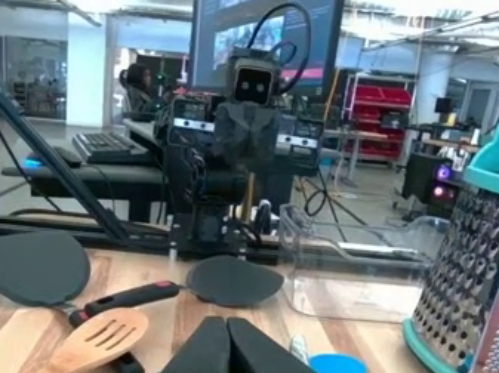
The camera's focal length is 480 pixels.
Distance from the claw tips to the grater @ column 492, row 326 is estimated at 0.409 meters.
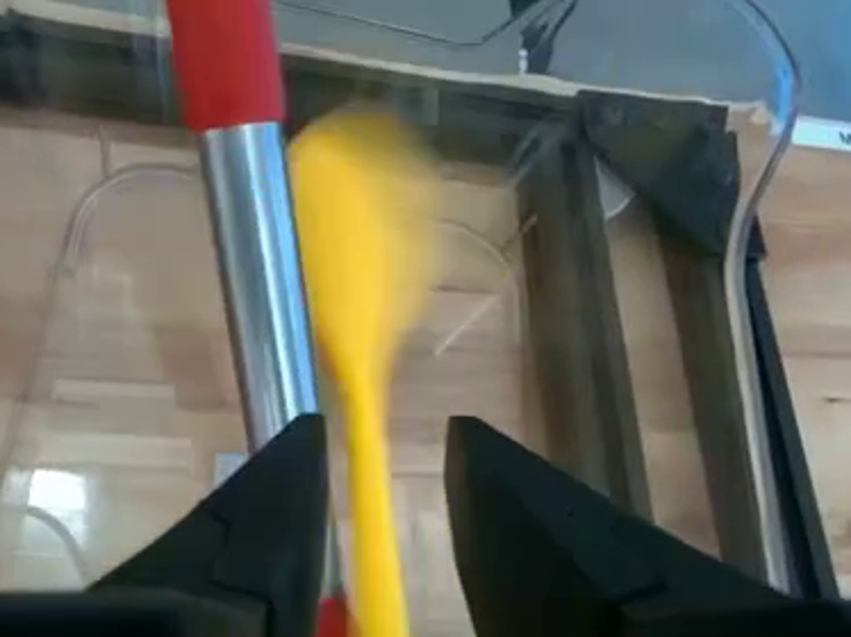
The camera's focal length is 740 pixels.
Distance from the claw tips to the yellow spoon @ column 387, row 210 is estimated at 0.135 meters.
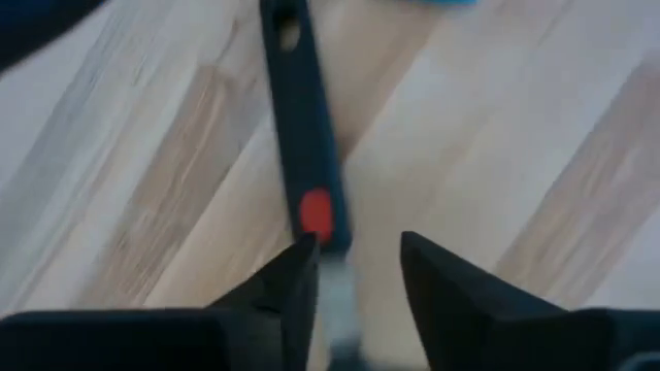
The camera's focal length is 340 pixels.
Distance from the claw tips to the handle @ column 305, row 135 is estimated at 0.054 meters.
